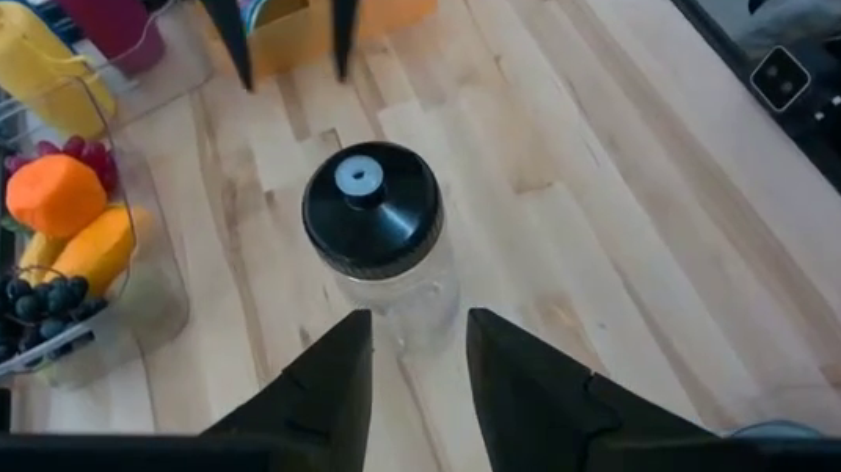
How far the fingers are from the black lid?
The gap is 11.8 cm.
